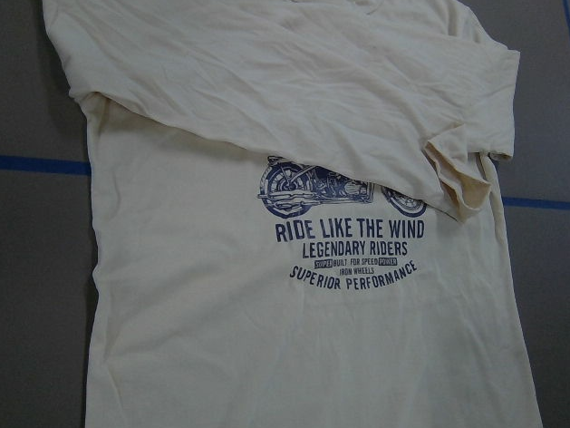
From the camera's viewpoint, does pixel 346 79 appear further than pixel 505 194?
No

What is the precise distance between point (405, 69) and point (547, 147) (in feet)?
0.723

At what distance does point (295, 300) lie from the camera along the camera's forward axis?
0.337 metres

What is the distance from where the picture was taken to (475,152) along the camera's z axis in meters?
0.455

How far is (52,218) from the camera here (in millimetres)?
288

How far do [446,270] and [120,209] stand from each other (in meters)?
0.299

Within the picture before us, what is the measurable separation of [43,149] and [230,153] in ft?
0.445

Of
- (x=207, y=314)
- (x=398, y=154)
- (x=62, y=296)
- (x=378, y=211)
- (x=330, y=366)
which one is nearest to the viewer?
(x=62, y=296)

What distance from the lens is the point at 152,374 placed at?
287mm

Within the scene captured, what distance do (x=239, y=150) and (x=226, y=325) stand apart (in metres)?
0.142

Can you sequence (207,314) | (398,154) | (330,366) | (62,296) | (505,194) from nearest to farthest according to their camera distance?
(62,296) < (207,314) < (330,366) < (398,154) < (505,194)

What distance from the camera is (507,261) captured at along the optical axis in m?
0.440

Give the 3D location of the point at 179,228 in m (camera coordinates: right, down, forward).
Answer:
(-0.079, 0.011, 0.317)

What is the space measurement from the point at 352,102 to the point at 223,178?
0.156m

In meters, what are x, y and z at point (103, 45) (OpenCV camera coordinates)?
(-0.141, -0.131, 0.327)

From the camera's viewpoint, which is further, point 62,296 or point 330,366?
point 330,366

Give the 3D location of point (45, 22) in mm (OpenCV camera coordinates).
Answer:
(-179, -144, 315)

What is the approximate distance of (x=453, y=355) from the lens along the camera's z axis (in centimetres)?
39.0

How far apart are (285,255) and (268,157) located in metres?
0.086

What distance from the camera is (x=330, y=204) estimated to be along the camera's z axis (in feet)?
1.225

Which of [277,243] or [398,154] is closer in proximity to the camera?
[277,243]

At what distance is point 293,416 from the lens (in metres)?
0.315

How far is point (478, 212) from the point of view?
0.416 meters
